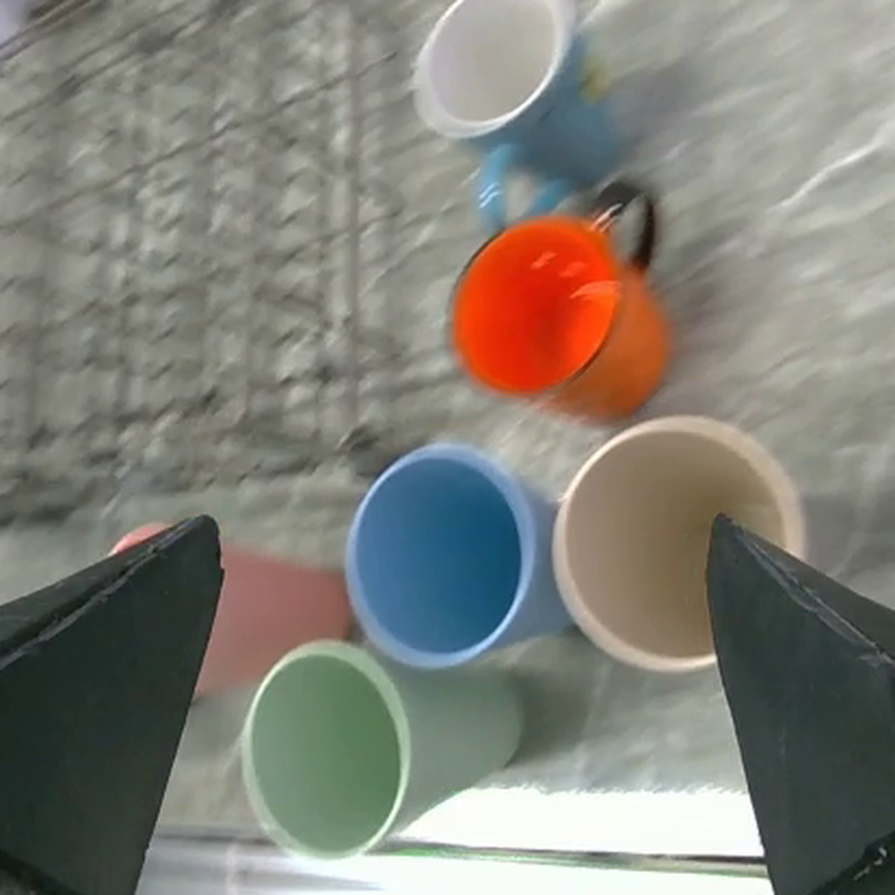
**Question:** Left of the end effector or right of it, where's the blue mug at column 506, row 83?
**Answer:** Right.

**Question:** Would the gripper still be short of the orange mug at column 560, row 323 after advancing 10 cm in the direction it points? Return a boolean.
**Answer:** True

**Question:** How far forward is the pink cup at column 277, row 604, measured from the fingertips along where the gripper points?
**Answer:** ~13.9 cm.

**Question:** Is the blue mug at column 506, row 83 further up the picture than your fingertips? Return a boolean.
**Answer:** True.

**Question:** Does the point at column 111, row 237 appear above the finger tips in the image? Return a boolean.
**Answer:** True.

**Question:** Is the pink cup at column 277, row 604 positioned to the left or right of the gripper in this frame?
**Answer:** Left.

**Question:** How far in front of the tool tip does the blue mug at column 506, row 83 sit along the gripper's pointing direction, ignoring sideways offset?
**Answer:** ~34.7 cm.

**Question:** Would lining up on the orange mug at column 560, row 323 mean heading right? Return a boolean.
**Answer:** True

